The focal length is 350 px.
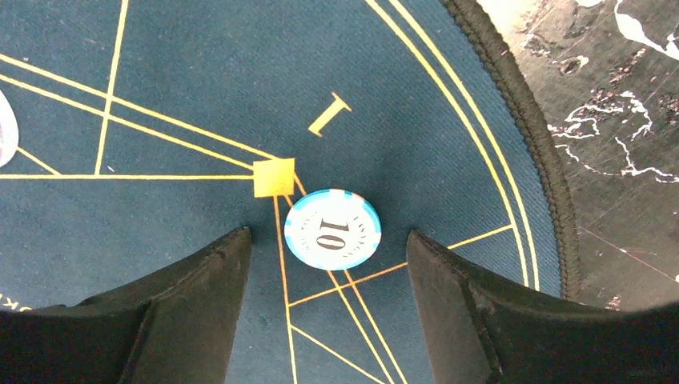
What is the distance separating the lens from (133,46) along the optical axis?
0.364 ft

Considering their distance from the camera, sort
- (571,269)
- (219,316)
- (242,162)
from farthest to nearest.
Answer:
(571,269) → (242,162) → (219,316)

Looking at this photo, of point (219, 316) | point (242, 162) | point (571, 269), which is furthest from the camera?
point (571, 269)

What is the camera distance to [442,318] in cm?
10.2

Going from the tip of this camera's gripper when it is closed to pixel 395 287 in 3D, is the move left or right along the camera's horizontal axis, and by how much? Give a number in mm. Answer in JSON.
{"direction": "right", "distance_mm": 32}

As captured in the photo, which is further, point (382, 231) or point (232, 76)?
point (382, 231)

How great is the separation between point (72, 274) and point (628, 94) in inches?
9.56

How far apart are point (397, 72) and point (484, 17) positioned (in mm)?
31

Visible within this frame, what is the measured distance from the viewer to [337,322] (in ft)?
0.578

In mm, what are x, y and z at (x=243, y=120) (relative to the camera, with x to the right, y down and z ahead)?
(-32, -27, 123)

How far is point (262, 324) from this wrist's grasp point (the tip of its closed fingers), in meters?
0.066

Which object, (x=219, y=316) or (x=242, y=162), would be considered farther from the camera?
(x=242, y=162)

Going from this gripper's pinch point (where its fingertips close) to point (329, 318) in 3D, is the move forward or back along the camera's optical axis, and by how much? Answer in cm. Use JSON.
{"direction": "forward", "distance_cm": 2.6}

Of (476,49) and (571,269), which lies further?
(571,269)

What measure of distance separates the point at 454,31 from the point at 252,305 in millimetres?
146

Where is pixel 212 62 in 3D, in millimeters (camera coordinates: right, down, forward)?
(-40, -44, 113)

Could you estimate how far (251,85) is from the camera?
4.60 inches

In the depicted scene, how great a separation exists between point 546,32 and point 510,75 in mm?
17

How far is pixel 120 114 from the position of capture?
12.3 centimetres

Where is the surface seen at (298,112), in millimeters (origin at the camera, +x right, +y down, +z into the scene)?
(-12, -29, 121)

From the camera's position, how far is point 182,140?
12.7cm

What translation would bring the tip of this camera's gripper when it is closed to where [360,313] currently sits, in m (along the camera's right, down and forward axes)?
(0.016, 0.041, 0.023)

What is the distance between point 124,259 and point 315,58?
0.411ft

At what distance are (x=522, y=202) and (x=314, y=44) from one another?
10.0cm

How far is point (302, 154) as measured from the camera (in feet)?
0.425

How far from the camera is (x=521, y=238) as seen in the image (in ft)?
0.484

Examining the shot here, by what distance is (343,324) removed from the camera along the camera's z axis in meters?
0.177
